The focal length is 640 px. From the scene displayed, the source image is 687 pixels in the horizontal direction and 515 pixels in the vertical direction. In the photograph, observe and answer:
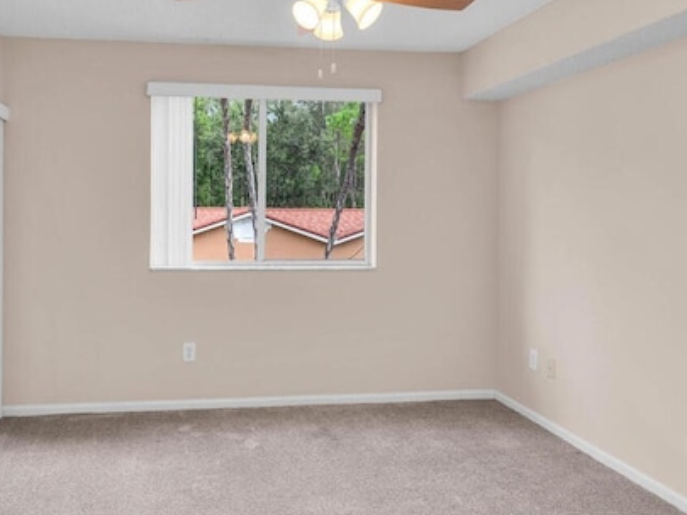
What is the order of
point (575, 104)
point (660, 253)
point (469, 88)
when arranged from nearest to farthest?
point (660, 253), point (575, 104), point (469, 88)

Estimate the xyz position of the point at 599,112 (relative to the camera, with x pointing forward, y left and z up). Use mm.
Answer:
(3472, -1315, 759)

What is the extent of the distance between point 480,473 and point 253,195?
7.01ft

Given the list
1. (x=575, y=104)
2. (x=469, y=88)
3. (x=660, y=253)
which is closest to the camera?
(x=660, y=253)

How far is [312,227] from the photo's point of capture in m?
4.39

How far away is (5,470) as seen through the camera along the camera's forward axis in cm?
303

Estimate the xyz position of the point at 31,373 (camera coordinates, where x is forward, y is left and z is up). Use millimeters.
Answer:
(3814, 1931, -723)

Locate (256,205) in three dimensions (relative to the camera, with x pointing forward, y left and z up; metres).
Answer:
(4.24, 0.58, 0.35)

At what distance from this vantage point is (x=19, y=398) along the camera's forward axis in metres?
3.81

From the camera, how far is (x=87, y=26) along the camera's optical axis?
137 inches

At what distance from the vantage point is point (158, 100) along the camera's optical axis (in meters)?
3.97

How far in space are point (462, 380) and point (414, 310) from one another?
1.91ft

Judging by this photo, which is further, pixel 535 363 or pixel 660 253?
pixel 535 363

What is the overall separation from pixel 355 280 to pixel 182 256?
3.79 feet

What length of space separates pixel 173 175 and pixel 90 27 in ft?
3.37

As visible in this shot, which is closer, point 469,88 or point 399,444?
point 399,444

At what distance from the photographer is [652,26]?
8.98 feet

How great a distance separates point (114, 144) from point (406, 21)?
1910 millimetres

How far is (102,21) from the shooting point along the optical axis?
11.1 ft

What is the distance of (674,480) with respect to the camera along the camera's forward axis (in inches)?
121

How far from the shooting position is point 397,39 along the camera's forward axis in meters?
3.98

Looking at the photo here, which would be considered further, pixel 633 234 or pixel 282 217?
pixel 282 217

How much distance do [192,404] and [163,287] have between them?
2.53ft
